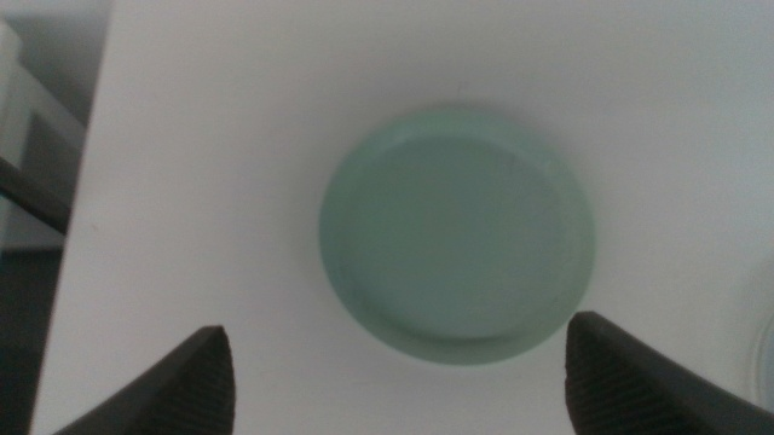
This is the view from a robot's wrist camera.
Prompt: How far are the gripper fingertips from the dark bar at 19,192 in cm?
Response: 32.2 cm

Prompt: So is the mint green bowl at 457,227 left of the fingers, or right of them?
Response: right

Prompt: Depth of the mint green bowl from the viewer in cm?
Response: 38.1 cm

